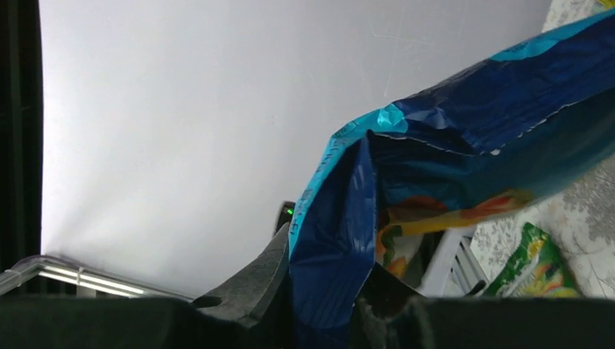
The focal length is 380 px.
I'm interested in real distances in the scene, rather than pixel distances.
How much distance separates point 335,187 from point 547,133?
64 mm

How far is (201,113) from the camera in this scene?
0.75 m

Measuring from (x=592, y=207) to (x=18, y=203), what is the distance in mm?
2610

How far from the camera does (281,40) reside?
2.274 feet

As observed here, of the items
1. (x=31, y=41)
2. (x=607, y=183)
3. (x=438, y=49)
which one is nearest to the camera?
(x=607, y=183)

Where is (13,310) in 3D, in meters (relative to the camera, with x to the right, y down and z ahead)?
(-0.026, 0.012, 0.034)

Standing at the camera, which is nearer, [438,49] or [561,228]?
[561,228]

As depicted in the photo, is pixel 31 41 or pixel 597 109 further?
pixel 31 41

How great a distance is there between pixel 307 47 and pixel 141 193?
1.532 ft

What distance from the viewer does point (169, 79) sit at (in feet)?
2.44

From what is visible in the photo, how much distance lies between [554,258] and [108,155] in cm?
81.3

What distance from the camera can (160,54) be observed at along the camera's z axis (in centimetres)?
73.6

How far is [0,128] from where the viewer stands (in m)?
2.06

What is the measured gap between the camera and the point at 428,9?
639mm

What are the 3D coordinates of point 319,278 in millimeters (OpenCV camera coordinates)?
(3, 25, 89)

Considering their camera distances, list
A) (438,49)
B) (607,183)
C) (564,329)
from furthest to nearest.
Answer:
(438,49) > (607,183) > (564,329)

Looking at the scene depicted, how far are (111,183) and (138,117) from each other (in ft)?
0.54

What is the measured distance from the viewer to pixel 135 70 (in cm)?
75.3

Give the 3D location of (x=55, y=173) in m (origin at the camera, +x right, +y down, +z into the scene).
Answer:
(-0.557, -0.003, 0.844)

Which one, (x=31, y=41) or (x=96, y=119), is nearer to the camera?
(x=96, y=119)

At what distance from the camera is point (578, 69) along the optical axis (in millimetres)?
94

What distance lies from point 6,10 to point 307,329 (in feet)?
8.32

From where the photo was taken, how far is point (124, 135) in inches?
31.21
